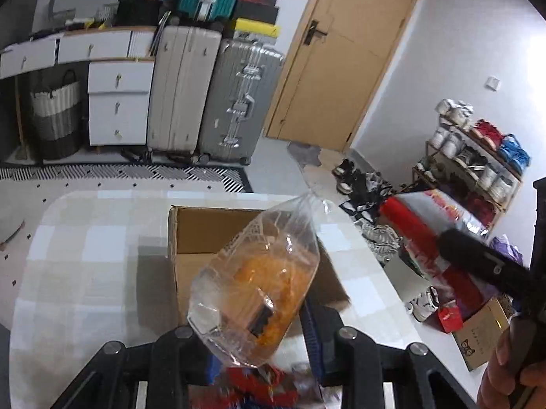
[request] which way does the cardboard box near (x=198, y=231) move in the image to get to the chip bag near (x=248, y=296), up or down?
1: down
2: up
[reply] 1
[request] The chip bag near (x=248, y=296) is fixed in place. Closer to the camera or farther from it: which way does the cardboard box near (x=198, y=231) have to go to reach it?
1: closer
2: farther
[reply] 1
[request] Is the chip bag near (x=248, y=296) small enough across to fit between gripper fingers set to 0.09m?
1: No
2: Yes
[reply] 2
